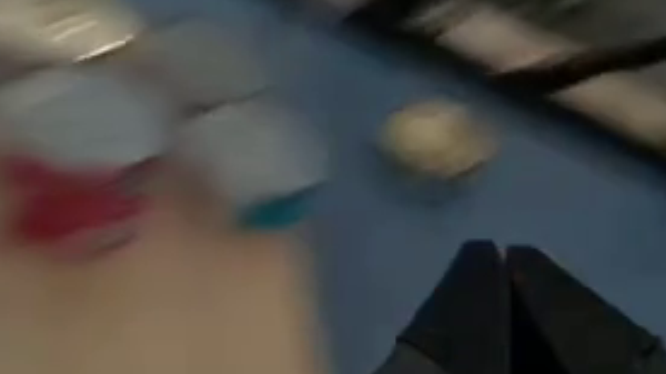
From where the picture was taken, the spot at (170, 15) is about 0.71 metres away.
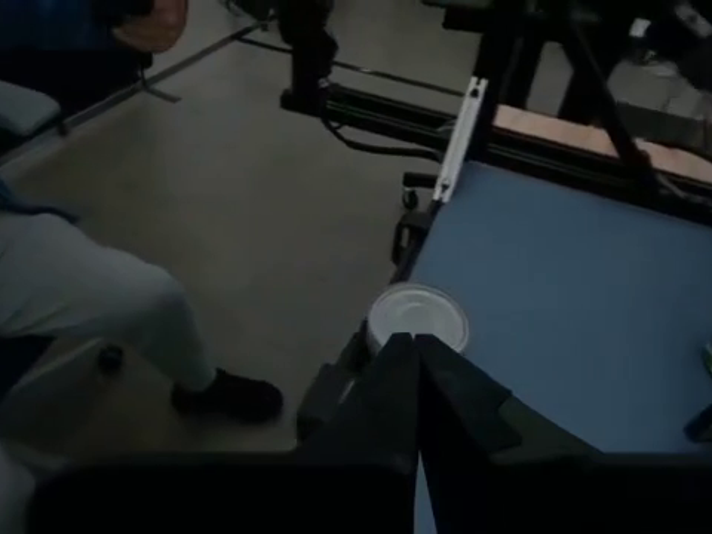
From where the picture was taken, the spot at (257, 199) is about 1.83 metres away.
